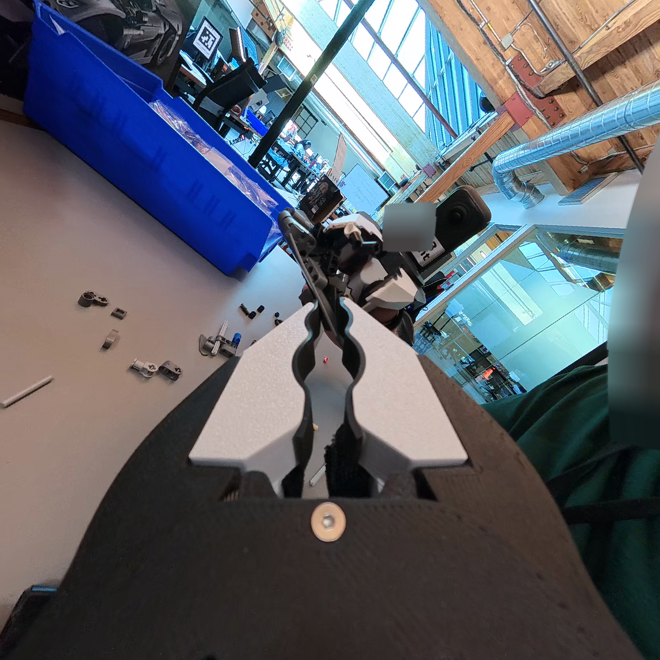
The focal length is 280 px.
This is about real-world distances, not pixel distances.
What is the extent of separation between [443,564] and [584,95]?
15.908 feet

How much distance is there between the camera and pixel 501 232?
4824 millimetres

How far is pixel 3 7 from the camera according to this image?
0.841ft

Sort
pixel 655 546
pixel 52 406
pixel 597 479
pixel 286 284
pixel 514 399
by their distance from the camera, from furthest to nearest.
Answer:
pixel 286 284, pixel 514 399, pixel 597 479, pixel 655 546, pixel 52 406

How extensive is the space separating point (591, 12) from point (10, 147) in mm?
4347

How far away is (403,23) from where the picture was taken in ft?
14.916

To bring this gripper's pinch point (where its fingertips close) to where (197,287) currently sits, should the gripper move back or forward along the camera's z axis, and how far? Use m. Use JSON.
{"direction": "forward", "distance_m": 0.165}

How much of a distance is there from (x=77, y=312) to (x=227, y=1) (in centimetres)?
740.1

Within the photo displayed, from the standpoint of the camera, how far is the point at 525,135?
3.436m

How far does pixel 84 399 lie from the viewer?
162mm

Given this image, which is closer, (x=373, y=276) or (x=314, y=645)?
(x=314, y=645)

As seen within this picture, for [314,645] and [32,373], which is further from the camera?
[32,373]

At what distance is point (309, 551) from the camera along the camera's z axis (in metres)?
0.046

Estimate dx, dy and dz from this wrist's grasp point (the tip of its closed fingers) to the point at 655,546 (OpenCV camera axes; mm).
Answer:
(244, 177, 56)

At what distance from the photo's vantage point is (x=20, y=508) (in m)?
0.119

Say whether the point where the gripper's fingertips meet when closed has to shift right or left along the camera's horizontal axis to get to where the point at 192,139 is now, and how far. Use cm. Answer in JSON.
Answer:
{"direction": "left", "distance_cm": 22.6}

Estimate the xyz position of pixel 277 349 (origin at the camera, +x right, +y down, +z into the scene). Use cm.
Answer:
(-1.8, 0.7, 9.7)

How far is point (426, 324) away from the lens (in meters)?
4.567

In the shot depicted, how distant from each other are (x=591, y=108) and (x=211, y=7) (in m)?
6.025

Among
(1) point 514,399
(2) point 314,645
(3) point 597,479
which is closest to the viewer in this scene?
(2) point 314,645

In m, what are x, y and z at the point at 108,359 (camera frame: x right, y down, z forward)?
(-0.150, 0.020, 0.188)

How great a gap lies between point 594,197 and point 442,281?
2599mm

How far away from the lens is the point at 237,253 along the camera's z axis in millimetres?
360

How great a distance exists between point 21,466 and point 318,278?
163 mm

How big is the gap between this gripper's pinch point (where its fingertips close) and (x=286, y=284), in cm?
38.9

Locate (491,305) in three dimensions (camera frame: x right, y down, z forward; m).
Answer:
(2.194, -0.335, 3.773)
